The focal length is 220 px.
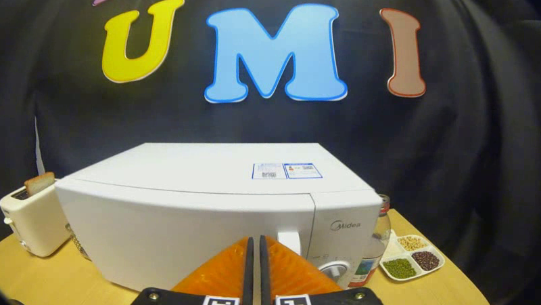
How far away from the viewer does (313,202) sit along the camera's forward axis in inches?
7.19

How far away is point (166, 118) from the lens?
561mm

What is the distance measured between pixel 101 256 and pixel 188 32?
2.060 ft

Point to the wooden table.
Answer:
(51,288)

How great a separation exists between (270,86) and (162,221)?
44.3 centimetres

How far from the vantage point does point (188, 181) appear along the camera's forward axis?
220 millimetres

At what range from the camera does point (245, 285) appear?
0.09 meters

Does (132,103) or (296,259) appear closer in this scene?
(296,259)

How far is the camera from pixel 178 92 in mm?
543

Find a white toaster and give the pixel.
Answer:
(32, 222)

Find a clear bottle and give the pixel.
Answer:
(375, 244)

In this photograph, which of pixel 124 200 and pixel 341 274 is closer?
pixel 124 200

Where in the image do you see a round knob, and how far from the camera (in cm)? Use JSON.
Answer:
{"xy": [335, 270], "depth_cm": 20.4}

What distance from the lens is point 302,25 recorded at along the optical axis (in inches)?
18.79

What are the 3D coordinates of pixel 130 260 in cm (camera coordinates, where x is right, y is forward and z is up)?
(-17.1, 20.1, -15.4)

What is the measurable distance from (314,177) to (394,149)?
423 mm

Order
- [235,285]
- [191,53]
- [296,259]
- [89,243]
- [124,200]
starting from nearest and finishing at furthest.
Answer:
[235,285] < [296,259] < [124,200] < [89,243] < [191,53]

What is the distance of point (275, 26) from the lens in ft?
1.60

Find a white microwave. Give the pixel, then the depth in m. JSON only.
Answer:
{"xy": [199, 217], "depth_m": 0.175}

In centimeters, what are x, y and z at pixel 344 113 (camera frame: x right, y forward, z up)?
(18.6, 52.6, 11.1)

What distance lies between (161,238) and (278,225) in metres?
0.12

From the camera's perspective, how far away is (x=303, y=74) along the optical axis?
0.51 m
